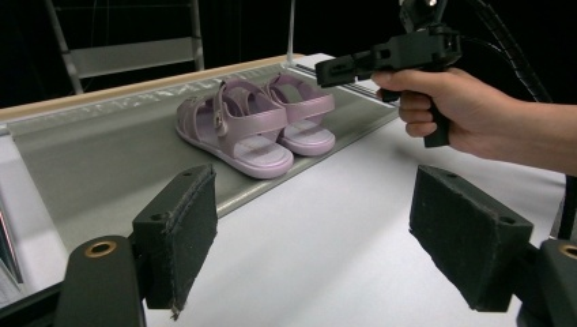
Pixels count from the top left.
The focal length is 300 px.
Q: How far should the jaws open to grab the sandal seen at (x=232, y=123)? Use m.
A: Approximately 0.081 metres
